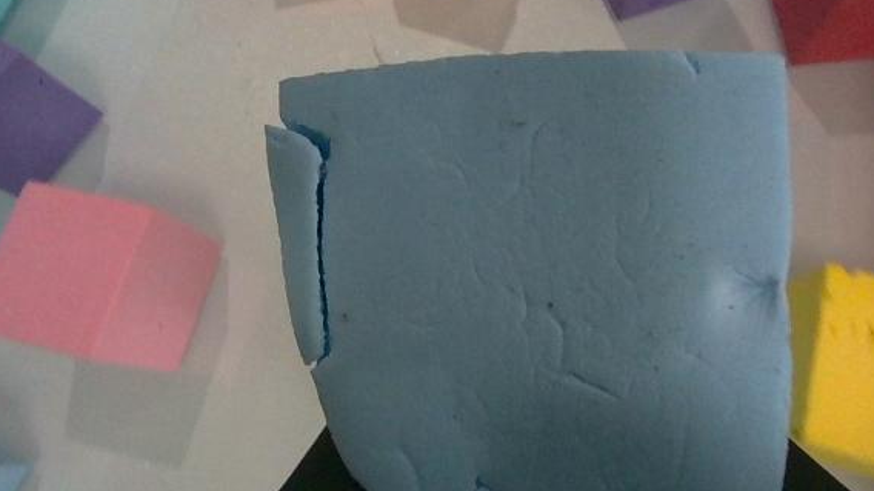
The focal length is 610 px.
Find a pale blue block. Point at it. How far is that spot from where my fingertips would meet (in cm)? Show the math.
Where the fingertips would meet: at (501, 343), depth: about 10.0 cm
Pale blue block: at (547, 237), depth: about 6.5 cm
Forward = object depth - fingertip depth = 6.5 - 10.0 = -3.5 cm
Right of the fingertips: about 0.2 cm
Down from the fingertips: about -1.9 cm
Distance = sqrt(forward^2 + right^2 + down^2) = sqrt((-3.5)^2 + 0.2^2 + (-1.9)^2) = 4.0 cm
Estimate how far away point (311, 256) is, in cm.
6.9
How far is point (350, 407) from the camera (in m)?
0.07
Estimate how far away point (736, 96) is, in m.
0.07
